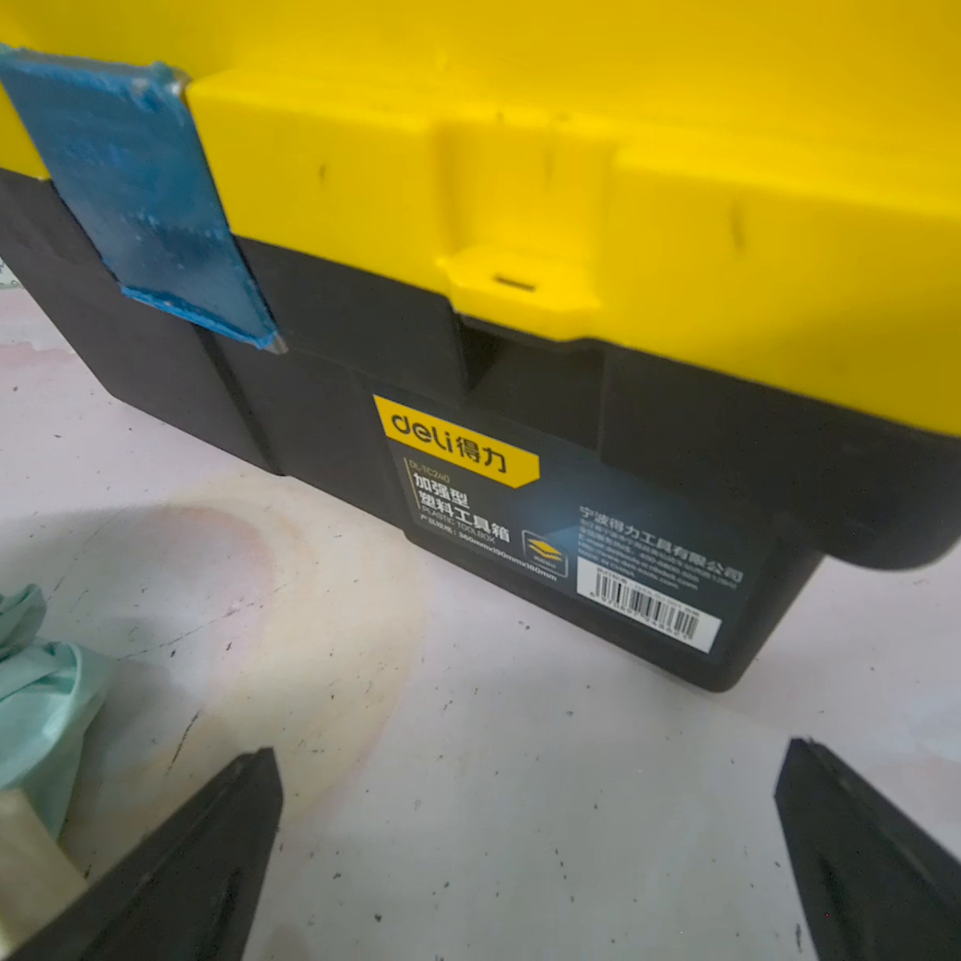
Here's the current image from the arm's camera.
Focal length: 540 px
If the robot picked up the mint umbrella seen at <11, 690>, would it need to carry it left or right to reach the toolbox seen at <511, 208>?
[A] left [B] right
[B]
Suppose the toolbox seen at <511, 208> doesn't move. Would the mint umbrella seen at <11, 690> have to travel farther from the camera or closer to the camera to reach it?
[A] farther [B] closer
[B]
Which way, up or down in the image, would the toolbox seen at <511, 208> have to slide to end up at the mint umbrella seen at <11, 690>?
[A] down [B] up
[A]
